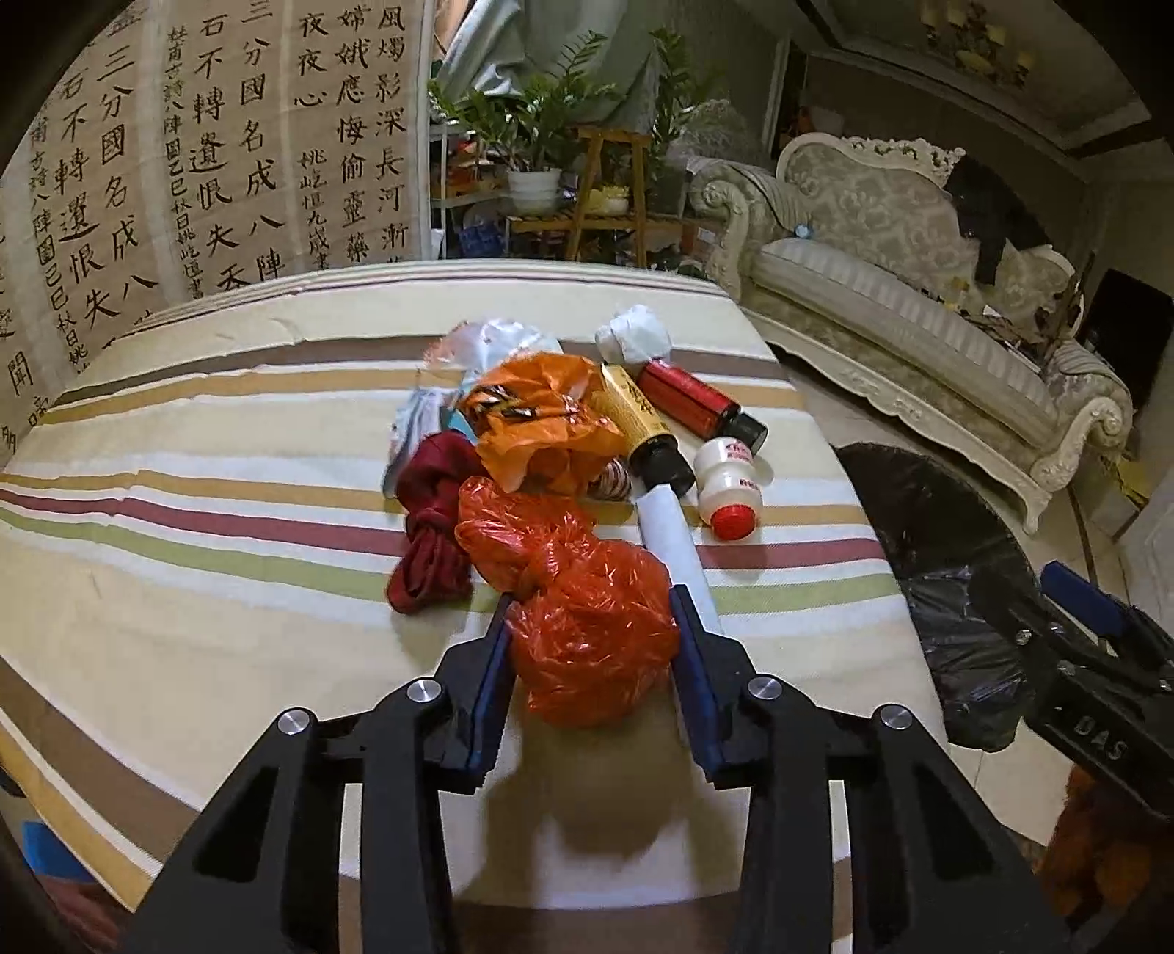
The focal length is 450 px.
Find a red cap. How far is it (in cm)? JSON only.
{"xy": [735, 521], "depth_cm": 16.2}
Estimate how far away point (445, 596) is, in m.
0.14
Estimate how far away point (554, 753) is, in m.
0.11
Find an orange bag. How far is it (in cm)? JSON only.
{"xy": [593, 627], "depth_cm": 9.5}
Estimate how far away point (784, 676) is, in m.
0.13
